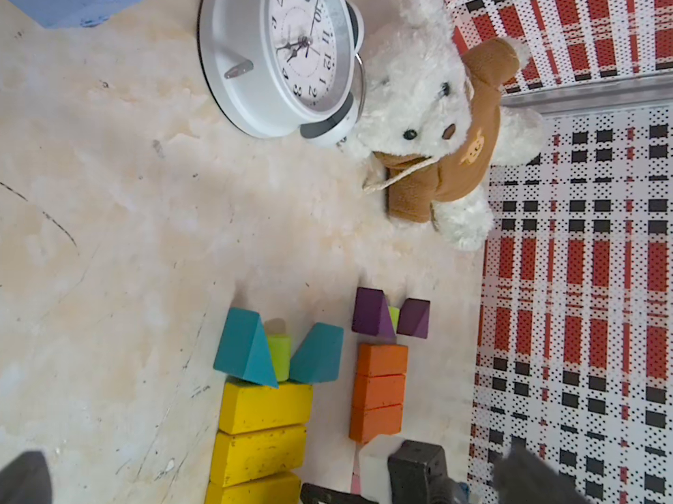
Question: tool tip to the short yellow block at [253, 406], distance please
A: 0.11 m
B: 0.17 m
C: 0.25 m
Answer: C: 0.25 m

